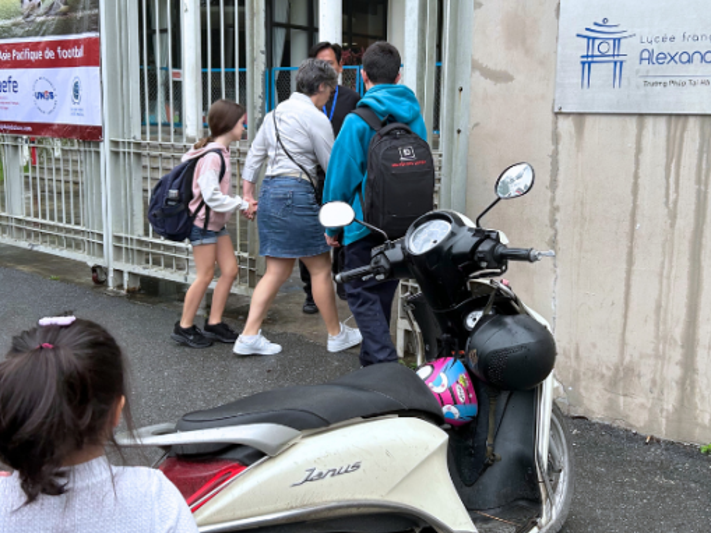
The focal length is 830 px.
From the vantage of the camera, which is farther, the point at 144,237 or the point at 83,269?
the point at 83,269

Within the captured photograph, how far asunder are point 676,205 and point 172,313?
387cm

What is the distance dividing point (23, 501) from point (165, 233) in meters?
3.90

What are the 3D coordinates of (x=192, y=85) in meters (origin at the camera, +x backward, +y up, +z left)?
(-6.25, 1.37, 1.24)

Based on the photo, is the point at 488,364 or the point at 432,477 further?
the point at 488,364

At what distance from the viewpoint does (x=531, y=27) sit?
13.5 ft

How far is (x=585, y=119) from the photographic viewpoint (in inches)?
158

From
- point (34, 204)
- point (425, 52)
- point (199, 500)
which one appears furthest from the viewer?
point (34, 204)

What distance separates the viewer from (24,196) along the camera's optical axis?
779 cm

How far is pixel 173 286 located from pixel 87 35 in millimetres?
2197

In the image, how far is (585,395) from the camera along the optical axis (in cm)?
423

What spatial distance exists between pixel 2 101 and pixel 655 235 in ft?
19.8

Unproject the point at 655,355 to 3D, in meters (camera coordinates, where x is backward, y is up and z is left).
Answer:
(-3.98, -0.43, -1.45)

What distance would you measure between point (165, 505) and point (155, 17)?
5.91 metres

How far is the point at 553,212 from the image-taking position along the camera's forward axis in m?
4.17

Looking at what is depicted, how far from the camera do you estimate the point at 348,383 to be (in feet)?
7.90

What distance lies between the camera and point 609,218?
13.2 feet

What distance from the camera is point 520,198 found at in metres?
4.24

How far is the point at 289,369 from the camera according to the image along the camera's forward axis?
504 centimetres

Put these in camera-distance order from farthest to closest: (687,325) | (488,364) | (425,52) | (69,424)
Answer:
1. (425,52)
2. (687,325)
3. (488,364)
4. (69,424)

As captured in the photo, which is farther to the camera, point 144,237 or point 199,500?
point 144,237

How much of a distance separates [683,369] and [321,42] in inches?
141

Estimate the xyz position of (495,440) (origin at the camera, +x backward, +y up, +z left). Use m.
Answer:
(-2.99, -0.63, -0.50)
